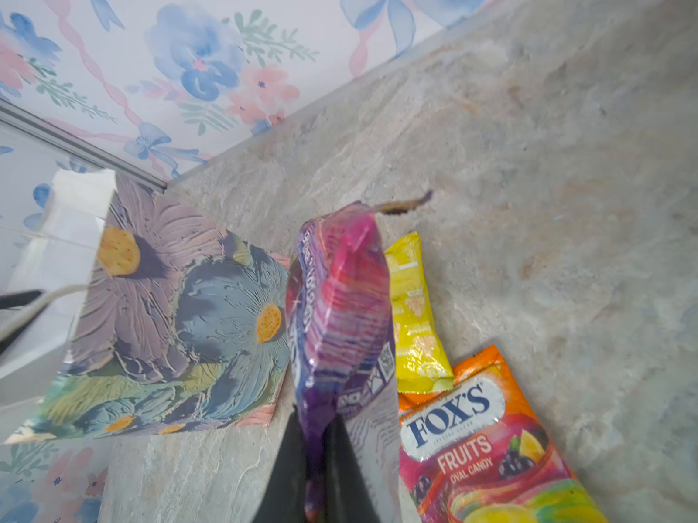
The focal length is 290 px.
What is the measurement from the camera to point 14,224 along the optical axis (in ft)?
1.647

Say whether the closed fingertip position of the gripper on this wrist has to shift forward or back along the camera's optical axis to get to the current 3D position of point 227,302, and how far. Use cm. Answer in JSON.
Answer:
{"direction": "forward", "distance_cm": 13.6}

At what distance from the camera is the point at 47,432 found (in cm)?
15.2

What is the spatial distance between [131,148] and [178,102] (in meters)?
0.214

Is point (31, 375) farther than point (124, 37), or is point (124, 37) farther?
point (124, 37)

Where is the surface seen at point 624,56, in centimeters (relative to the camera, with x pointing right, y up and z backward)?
(24.2, 17.0, -29.0)

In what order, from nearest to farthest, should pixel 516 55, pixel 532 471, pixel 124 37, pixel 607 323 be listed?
1. pixel 532 471
2. pixel 607 323
3. pixel 516 55
4. pixel 124 37

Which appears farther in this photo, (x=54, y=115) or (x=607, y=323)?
(x=54, y=115)

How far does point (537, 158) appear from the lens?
302 mm

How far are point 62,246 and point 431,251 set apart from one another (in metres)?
0.367

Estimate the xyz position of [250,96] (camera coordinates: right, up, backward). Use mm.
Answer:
(-177, 274, -506)

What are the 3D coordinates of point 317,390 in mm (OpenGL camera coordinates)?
(-8, -31, -74)

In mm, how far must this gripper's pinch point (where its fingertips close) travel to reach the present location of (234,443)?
382

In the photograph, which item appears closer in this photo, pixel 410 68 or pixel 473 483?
pixel 473 483

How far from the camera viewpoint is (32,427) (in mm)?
144

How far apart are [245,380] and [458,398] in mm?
191

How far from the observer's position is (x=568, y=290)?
26.5 centimetres

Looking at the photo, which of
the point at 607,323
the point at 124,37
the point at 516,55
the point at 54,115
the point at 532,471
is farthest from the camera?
the point at 54,115

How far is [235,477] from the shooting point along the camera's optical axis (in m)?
0.377

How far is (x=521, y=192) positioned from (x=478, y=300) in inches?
4.15

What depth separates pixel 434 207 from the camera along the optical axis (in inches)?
13.40

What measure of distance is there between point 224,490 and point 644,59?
62.5 cm

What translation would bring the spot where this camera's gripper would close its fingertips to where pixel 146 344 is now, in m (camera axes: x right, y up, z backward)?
(-0.118, 0.001, -0.081)

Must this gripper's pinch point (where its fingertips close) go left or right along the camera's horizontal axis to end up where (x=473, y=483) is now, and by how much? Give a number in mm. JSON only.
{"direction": "right", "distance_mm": 103}

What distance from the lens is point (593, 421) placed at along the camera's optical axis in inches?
9.37

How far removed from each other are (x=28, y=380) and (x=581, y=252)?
49.8 centimetres

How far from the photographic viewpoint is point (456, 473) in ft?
0.785
